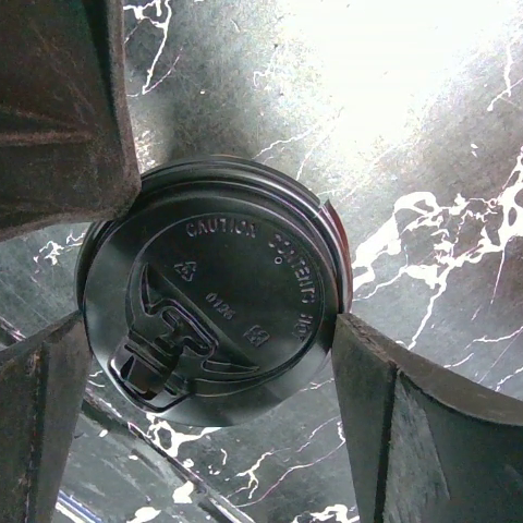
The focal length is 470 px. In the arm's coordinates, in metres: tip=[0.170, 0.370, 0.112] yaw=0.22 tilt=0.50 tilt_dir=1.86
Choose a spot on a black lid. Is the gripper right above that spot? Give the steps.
Black lid: pixel (213, 275)
Spot straight below the gripper: (210, 322)
Offset right in the image ≈ 0.001 m
Offset up in the image ≈ 0.018 m
Image right, in the arm's axes = (cos(yaw), sin(yaw)) = (cos(0.22), sin(0.22)) = (0.976, 0.218)
Image up, in the arm's axes = (-sin(yaw), cos(yaw)) = (-0.218, 0.976)
Move = offset right * image right + offset up * image up = 0.001 * (0.976, 0.218) + 0.018 * (-0.218, 0.976) = (-0.003, 0.018) m
Target = tip + move = (0.170, 0.370) + (-0.003, 0.018) = (0.167, 0.388) m
Length of the move = sqrt((-0.003)^2 + 0.018^2) = 0.018 m
Lined up (within 0.02 m)? 0.018 < 0.02, so yes
